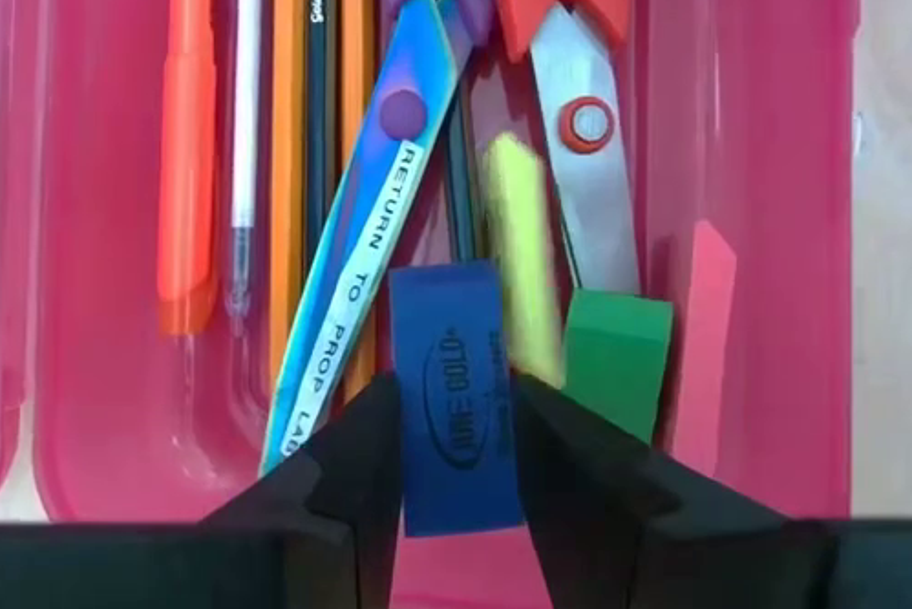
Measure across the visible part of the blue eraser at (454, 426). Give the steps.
Physical size ≈ 4.5 cm
Edges: (441, 266), (464, 532)
Apparent size = √((464 − 441)² + (532 − 266)²) = 267 px
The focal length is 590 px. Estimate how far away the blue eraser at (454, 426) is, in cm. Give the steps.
Depth = focal length × physical size ÷ apparent size = 590 × 4.5 ÷ 267 = 9.9 cm
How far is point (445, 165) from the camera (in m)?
0.13
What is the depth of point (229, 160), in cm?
13.9
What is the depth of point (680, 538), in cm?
5.4
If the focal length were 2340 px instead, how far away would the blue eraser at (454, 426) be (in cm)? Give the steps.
Depth = focal length × physical size ÷ apparent size = 2340 × 4.5 ÷ 267 = 39.4 cm
